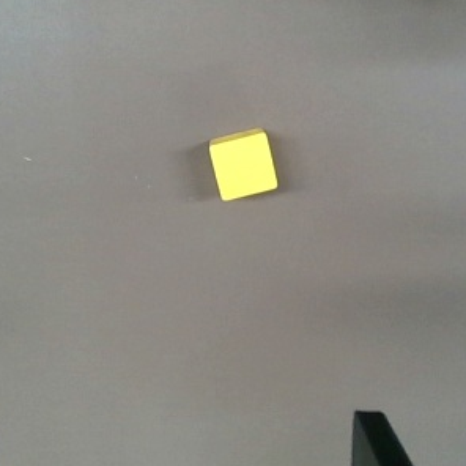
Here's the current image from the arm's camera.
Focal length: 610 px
Can I get the width of the yellow block at pixel x=241, y=155 in mm? Format: JSON Answer: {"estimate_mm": 49}
distance from camera to the yellow block at pixel x=241, y=155 in mm? Format: JSON Answer: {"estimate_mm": 514}
